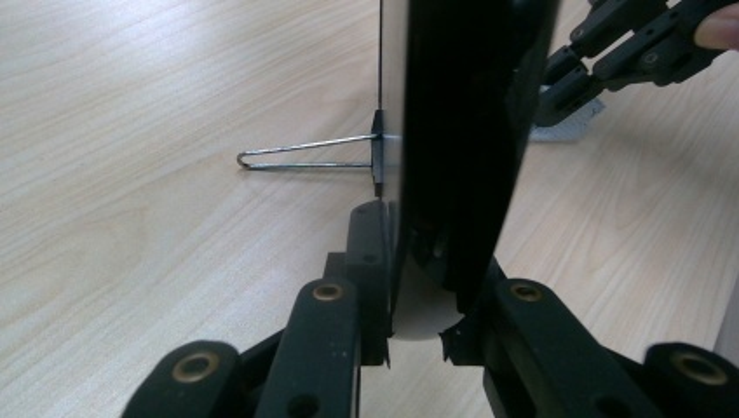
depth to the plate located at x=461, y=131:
0.05 meters
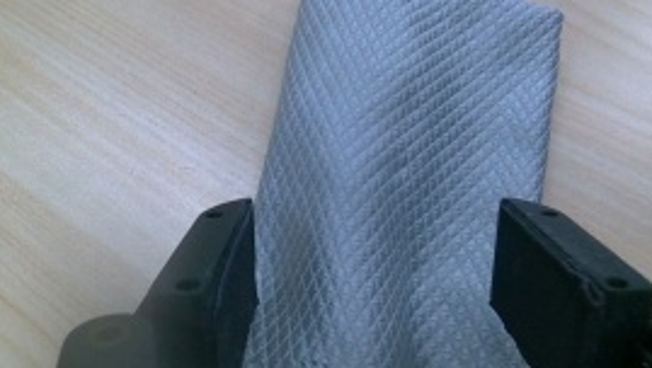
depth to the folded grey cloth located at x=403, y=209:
0.12 meters
